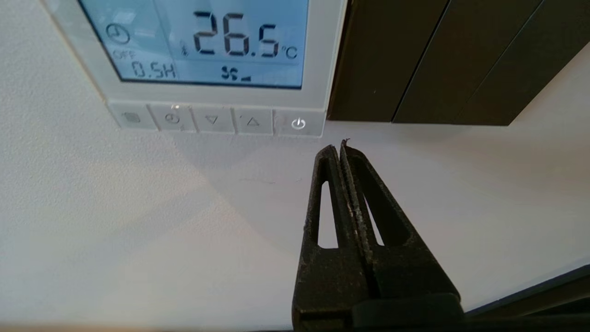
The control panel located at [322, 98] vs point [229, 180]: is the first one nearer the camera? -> Yes.
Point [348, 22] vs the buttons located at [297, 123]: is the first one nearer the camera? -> Yes.
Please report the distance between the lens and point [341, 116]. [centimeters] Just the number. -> 12.5
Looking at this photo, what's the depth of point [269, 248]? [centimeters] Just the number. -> 25.9
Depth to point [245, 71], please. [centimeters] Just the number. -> 10.1
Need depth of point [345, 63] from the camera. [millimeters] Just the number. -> 103
